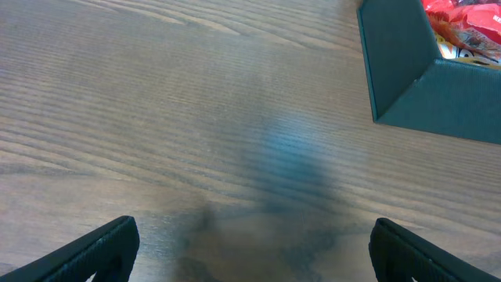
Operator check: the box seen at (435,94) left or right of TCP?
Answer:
It's right for the box.
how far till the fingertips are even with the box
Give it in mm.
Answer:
I'd say 121 mm.
